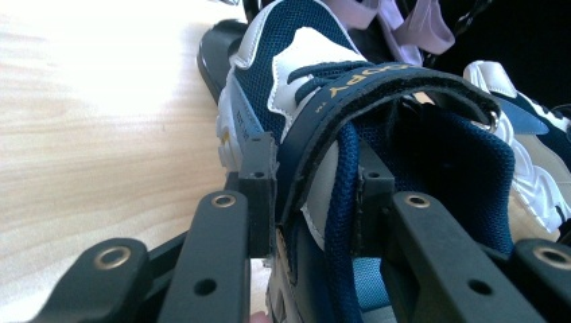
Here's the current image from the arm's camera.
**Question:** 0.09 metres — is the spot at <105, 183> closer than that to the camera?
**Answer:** nope

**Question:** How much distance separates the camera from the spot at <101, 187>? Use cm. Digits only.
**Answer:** 21.3

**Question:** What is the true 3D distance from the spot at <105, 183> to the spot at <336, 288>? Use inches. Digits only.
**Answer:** 7.9

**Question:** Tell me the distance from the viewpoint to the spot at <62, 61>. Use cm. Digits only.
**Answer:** 27.0

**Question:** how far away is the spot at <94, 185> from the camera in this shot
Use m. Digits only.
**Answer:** 0.213

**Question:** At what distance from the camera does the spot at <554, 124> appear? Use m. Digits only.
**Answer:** 0.329

